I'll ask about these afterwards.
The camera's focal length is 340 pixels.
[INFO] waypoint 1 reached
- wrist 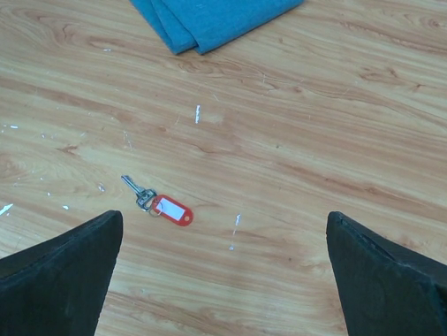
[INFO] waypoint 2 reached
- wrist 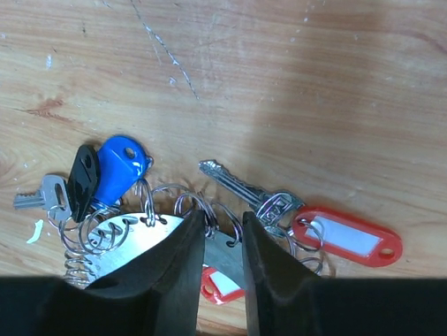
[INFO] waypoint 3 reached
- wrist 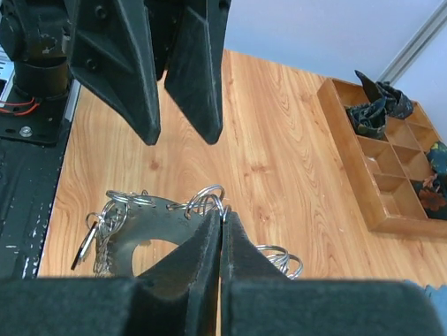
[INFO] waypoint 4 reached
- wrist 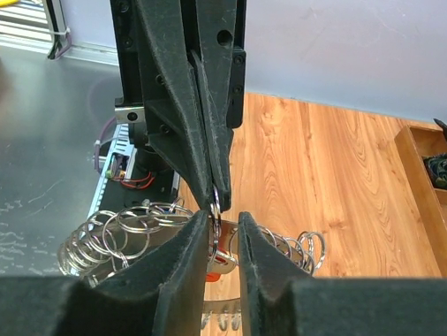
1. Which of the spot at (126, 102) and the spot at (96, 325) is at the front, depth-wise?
the spot at (96, 325)
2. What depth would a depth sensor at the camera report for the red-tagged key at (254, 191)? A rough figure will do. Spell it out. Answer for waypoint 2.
fifteen centimetres
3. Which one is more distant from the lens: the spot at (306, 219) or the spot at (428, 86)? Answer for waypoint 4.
the spot at (428, 86)
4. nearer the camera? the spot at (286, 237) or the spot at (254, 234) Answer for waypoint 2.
the spot at (254, 234)
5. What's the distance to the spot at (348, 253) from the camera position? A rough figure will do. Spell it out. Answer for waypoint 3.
fifty-one centimetres
